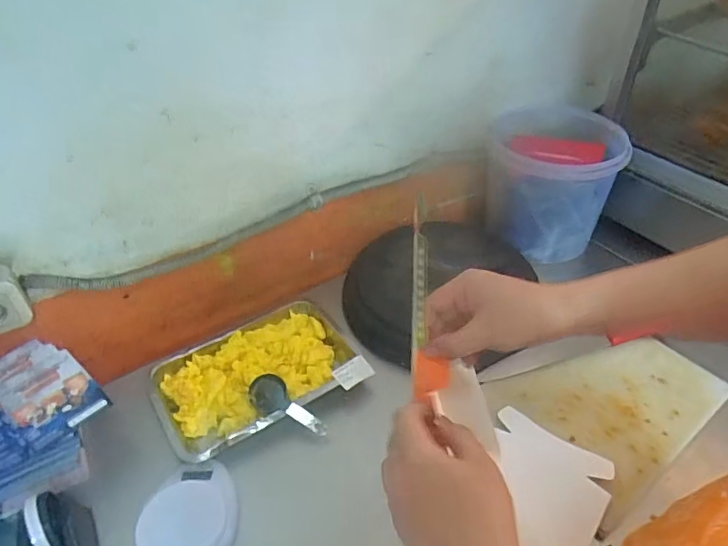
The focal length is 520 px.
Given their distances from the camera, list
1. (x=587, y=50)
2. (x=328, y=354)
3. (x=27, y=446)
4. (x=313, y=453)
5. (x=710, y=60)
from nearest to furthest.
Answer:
(x=27, y=446) < (x=313, y=453) < (x=328, y=354) < (x=710, y=60) < (x=587, y=50)

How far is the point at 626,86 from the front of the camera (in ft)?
3.017

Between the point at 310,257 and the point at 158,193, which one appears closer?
the point at 158,193

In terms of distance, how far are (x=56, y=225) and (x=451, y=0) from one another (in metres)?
0.722

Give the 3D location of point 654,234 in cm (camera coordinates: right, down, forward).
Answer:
(58.4, -7.8, 102.3)

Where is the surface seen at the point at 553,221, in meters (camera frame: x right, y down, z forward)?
(0.355, -0.097, 0.959)

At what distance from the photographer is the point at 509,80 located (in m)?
1.026

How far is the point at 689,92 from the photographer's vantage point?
969mm

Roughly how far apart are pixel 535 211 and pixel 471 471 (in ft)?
2.276

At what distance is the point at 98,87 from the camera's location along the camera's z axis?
69.4 centimetres

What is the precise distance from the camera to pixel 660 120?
985mm

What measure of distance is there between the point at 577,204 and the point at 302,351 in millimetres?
549

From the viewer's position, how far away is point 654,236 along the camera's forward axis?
1.026 meters

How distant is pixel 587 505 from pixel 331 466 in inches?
13.84

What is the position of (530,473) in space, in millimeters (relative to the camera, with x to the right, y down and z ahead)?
(223, 268, 686)

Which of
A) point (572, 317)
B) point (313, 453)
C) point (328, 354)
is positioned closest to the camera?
point (572, 317)

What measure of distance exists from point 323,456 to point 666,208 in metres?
0.802

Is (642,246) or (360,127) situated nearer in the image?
(360,127)

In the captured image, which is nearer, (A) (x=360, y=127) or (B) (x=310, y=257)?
(A) (x=360, y=127)

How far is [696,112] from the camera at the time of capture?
98.5 centimetres

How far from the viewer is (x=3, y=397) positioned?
667 mm

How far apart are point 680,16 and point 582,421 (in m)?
0.734

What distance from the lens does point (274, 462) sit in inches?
29.40
